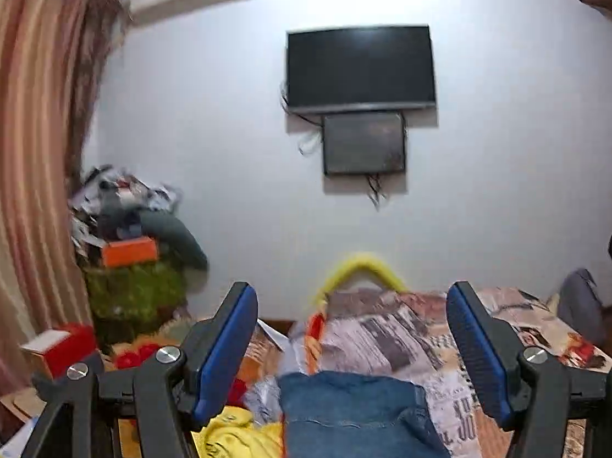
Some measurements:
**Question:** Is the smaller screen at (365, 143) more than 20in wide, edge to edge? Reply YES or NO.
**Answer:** NO

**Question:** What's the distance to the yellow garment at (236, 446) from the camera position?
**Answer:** 16.5in

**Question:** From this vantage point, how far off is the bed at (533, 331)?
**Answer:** 30.2in

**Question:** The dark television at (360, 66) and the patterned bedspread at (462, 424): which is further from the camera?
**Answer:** the dark television

